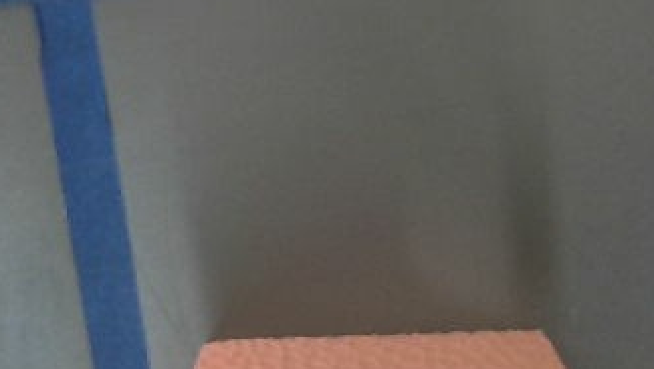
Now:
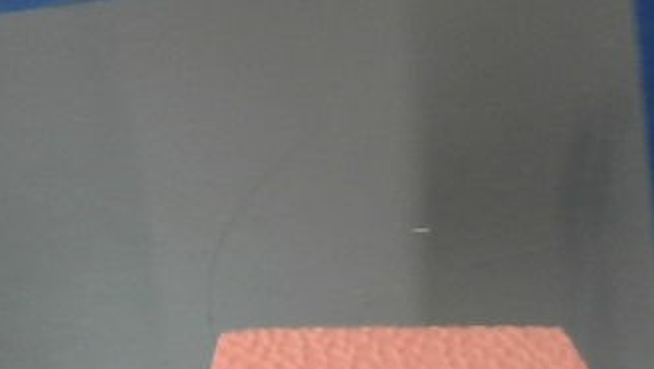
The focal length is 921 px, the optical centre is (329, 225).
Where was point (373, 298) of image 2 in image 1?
out of view
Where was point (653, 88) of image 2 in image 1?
[95, 257]
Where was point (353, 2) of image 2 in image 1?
out of view
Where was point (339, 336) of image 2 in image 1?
moved
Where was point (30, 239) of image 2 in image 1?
out of view
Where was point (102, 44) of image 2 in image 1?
out of view
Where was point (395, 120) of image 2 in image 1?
out of view
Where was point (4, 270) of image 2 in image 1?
out of view
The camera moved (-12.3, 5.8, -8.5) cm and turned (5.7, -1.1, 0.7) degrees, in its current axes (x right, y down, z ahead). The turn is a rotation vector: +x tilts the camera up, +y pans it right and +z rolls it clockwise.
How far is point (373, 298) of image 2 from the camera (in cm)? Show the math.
In image 1: out of view, so can't triangulate
Depth: about 25.6 cm
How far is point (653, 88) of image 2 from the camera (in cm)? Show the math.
In image 1: (95, 257)
Lens distortion: small
Corrected for the turn = (95, 257) rotated by (-5.7, 1.1, -0.7) degrees = (113, 352)
Shift in x = 113 - 653 = -540 px
Pixels from centre = 113 - 329 = -216 px
Depth = (focal length * move right - pixels from centre * move ahead) / shift = (921 * (-12.3) - (-216) * (-8.5)) / (-540) = (-11328.3 - 1836) / (-540) = -13164.3 / (-540) = 24.4 cm
